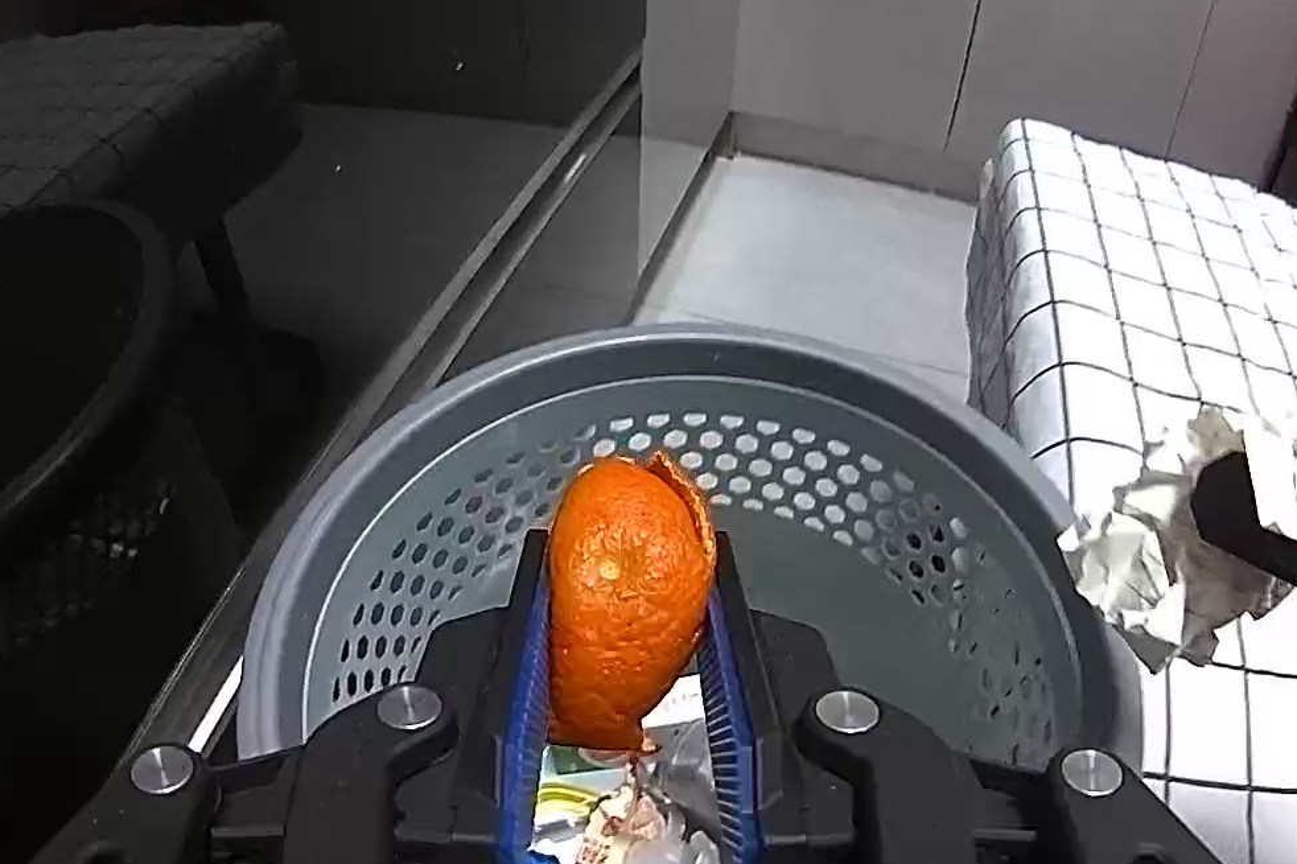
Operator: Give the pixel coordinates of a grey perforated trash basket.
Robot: (888, 470)
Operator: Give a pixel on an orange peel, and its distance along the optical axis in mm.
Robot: (626, 605), 99mm
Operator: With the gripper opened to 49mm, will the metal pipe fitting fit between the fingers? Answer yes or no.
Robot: Not visible
